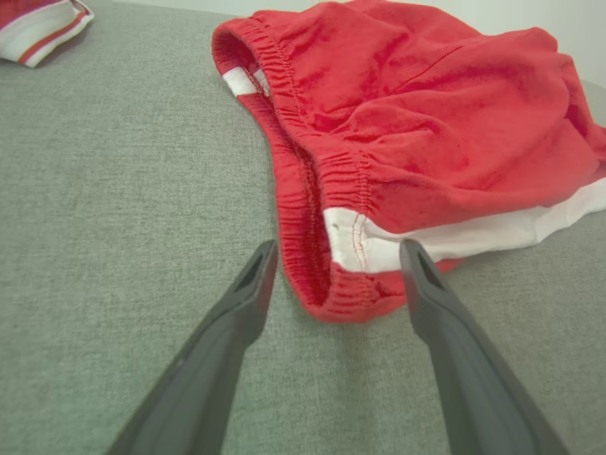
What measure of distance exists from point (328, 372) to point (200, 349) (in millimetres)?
68

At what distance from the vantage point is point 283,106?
0.176 m

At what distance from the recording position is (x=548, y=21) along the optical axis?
0.569m

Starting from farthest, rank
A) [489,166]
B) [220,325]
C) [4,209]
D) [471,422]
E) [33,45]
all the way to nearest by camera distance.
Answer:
1. [33,45]
2. [489,166]
3. [4,209]
4. [220,325]
5. [471,422]

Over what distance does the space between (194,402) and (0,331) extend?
103mm

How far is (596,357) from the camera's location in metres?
0.139

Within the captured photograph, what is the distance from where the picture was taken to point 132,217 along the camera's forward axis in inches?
5.75

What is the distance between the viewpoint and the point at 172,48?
0.249 meters

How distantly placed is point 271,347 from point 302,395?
0.85 inches

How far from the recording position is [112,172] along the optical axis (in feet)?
0.520

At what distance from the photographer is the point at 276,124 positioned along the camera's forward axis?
18.3 centimetres

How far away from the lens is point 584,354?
139 millimetres

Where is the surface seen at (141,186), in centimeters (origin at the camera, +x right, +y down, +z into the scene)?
(-7.8, -2.0, 15.6)

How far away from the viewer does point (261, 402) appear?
112 millimetres

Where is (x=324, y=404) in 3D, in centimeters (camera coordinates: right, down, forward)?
(0.8, 6.8, 11.4)

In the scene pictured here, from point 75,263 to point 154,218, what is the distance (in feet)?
0.116

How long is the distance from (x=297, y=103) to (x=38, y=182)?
0.133m

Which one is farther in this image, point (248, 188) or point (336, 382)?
point (248, 188)

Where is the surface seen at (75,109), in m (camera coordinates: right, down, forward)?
(-0.128, -0.067, 0.183)

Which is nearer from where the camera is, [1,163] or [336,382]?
[336,382]

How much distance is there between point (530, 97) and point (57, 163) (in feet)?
0.946

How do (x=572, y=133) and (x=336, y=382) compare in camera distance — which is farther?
(x=572, y=133)

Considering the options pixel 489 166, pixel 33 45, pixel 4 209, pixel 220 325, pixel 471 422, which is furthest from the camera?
pixel 33 45
